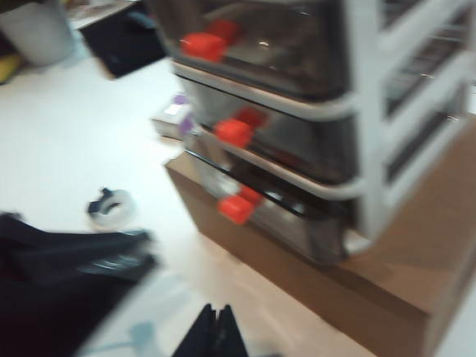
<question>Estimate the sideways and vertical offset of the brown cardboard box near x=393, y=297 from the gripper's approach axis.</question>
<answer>8.3 centimetres to the right, then 8.3 centimetres down</answer>
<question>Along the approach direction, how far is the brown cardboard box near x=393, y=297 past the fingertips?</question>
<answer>8.0 centimetres</answer>
